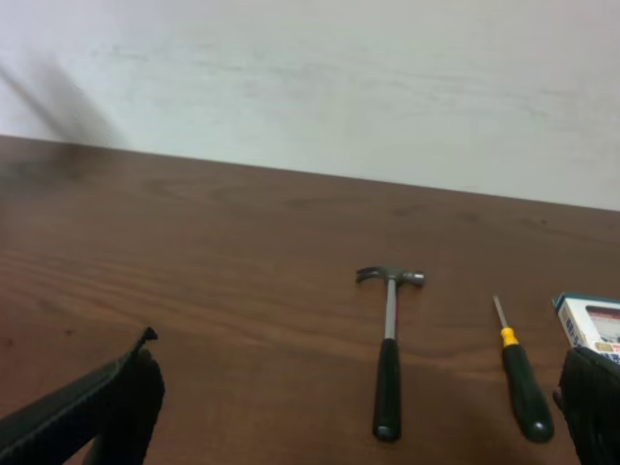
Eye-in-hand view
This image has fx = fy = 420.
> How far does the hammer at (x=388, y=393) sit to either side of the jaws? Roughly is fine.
About 2 cm to the right, I think.
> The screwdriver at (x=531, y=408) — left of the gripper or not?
No
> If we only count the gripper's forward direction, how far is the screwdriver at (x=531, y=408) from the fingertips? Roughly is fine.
Approx. 13 cm.
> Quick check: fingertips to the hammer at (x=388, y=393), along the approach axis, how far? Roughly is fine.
14 cm ahead.
